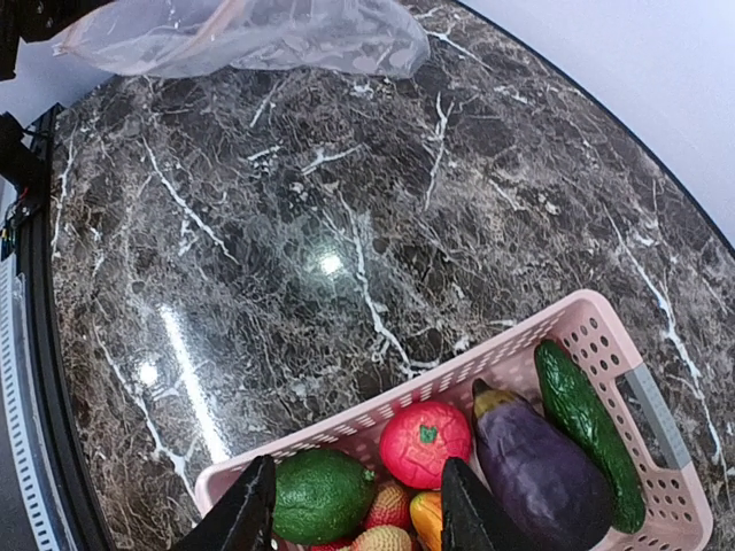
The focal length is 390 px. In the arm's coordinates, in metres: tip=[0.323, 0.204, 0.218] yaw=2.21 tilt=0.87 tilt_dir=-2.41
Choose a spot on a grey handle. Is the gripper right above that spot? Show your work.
Grey handle: pixel (657, 412)
Going straight down, the gripper lands at: (384, 455)
Gap right in the picture ≈ 0.179 m
Gap up in the picture ≈ 0.008 m
Picture right, in the arm's axes = (cos(yaw), sin(yaw)) = (cos(2.21), sin(2.21)) = (-0.597, 0.803)
Picture up, in the arm's axes = (-sin(yaw), cos(yaw)) = (-0.803, -0.597)
Move = gap right · picture right + gap up · picture up = 0.179 · (-0.597, 0.803) + 0.008 · (-0.803, -0.597) = (-0.113, 0.139) m
Goal = tip + move = (0.323, 0.204) + (-0.113, 0.139) = (0.210, 0.343) m
Distance to move = √((-0.113)² + 0.139²) = 0.179 m
Lined up (within 0.02 m)? 0.179 ≥ 0.02, so no
